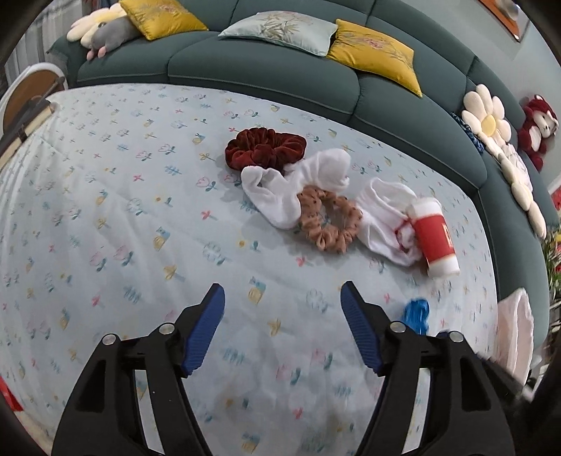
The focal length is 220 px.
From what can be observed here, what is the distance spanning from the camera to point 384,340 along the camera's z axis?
67 millimetres

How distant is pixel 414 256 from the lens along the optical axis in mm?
206

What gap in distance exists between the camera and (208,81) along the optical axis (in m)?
0.590

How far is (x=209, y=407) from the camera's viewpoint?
11.6 cm

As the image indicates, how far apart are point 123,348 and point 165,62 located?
35.92 inches

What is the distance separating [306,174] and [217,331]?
14.3cm

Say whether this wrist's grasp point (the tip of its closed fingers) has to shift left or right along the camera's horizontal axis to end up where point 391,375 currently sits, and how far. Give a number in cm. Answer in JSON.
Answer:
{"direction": "right", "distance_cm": 3.4}

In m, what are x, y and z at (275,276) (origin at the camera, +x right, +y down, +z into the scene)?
(-0.005, 0.042, 0.182)

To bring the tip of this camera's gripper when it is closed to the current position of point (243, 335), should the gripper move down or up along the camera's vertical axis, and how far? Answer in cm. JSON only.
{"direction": "down", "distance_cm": 4.9}

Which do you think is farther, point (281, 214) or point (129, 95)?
point (129, 95)

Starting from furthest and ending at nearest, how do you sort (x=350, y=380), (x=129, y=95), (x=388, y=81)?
(x=388, y=81) > (x=129, y=95) > (x=350, y=380)

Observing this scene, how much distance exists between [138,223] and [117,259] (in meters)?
0.041

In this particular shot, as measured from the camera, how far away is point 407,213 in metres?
0.207

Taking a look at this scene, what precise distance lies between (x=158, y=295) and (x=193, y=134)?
0.200 meters

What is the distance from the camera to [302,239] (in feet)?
0.671

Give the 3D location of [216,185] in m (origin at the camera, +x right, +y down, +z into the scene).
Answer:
(-0.067, -0.043, 0.213)

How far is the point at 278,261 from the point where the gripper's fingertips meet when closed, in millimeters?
59

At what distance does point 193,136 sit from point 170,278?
0.178 meters

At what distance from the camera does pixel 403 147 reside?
65.1cm

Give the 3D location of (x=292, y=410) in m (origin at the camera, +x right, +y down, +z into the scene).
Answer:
(0.009, 0.146, 0.127)

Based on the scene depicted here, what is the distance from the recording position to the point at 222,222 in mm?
195

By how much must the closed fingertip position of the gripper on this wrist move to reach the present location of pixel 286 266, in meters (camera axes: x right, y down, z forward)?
(0.005, -0.001, 0.058)

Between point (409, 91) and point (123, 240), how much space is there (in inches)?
39.85

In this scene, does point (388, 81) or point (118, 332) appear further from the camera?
point (388, 81)

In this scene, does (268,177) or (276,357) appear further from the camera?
(268,177)

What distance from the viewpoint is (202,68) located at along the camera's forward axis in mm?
561

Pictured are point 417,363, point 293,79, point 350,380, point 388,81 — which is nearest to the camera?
point 417,363
